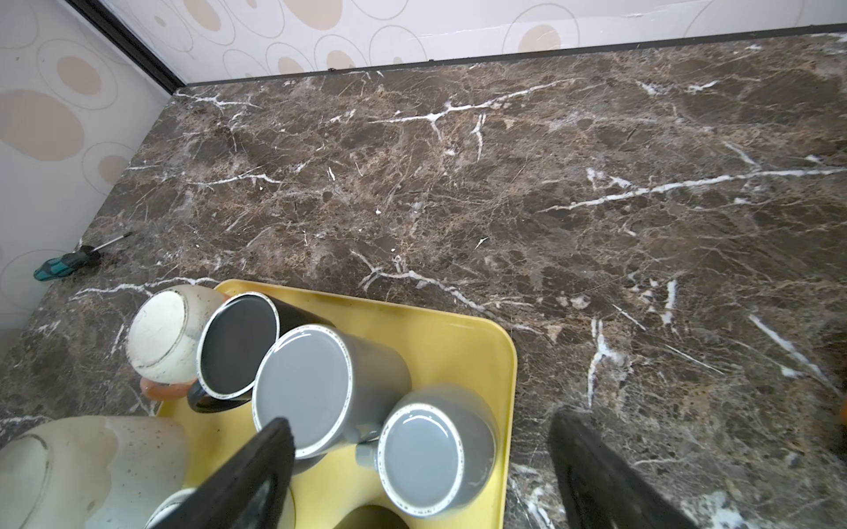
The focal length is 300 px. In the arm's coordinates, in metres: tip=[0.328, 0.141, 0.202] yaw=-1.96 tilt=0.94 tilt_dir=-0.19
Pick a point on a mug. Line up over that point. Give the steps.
Mug: at (333, 381)
Spot straight below the gripper: (460, 421)
Error right in the image ≈ -0.077 m
Error up in the image ≈ 0.022 m
Image right, in the arm's axes = (cos(yaw), sin(yaw)) = (cos(-1.96), sin(-1.96)) = (-0.379, -0.925)
Image up, in the arm's axes = (-sin(yaw), cos(yaw)) = (0.925, -0.379)
Move = error right · image right + error up · image up = -0.077 · (-0.379, -0.925) + 0.022 · (0.925, -0.379) = (0.050, 0.063) m
Goal = tip + move = (0.328, 0.141) + (0.050, 0.063) = (0.378, 0.204) m
Length of the move = √(0.050² + 0.063²) = 0.080 m
Lined up before the move (within 0.02 m)? 0.080 ≥ 0.02, so no
